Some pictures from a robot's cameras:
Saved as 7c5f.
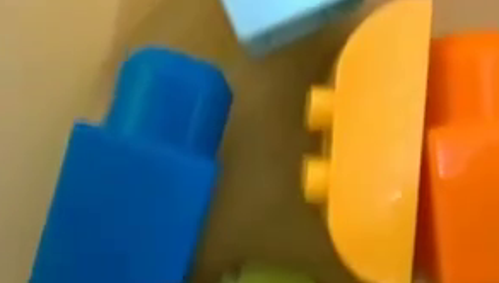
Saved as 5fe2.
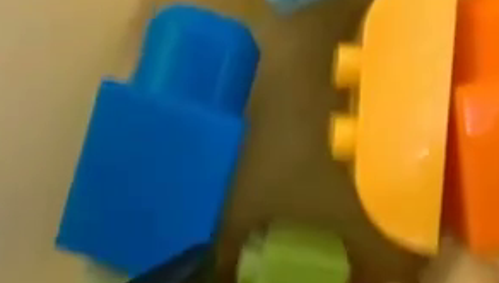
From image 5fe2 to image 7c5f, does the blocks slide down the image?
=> Yes
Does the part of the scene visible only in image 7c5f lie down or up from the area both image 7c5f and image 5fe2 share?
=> Up
